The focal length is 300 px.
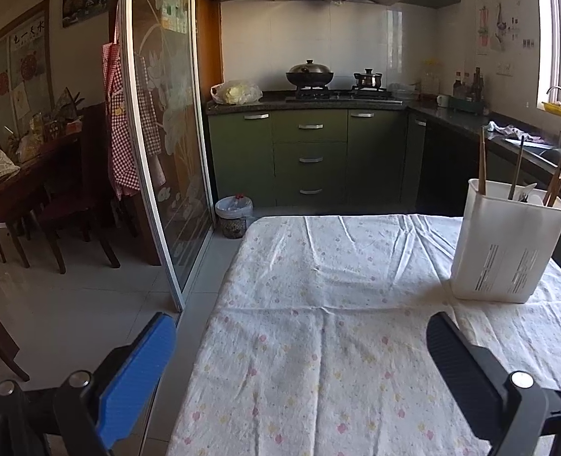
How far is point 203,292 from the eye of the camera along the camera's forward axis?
1490 mm

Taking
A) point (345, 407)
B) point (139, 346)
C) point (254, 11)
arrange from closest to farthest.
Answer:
point (139, 346) < point (345, 407) < point (254, 11)

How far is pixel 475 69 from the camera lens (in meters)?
1.545

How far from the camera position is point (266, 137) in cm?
184.9

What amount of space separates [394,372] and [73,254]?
7.517ft

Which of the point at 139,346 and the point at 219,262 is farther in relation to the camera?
the point at 219,262

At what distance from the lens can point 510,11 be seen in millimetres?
1036

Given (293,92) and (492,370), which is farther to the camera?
(293,92)

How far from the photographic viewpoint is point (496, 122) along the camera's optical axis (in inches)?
52.79

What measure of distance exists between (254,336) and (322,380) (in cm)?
10.1

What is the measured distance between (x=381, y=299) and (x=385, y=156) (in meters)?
1.698

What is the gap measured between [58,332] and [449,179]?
214.2cm

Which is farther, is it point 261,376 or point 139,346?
point 261,376

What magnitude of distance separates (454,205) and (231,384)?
1.329 meters

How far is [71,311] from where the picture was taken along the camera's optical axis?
1.362 meters

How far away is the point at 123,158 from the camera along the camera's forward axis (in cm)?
127.8

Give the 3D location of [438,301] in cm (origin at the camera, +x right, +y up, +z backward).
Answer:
(21.4, -10.0, -36.5)

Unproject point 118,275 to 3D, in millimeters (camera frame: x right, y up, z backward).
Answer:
(-981, -284, -1638)

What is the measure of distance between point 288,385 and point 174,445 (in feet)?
0.443

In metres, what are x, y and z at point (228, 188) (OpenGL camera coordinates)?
(-0.353, 0.265, -2.043)

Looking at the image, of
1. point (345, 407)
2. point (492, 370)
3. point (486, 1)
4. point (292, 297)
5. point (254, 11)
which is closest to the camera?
point (492, 370)

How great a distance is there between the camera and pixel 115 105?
3.870ft

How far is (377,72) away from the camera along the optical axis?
209.3 cm
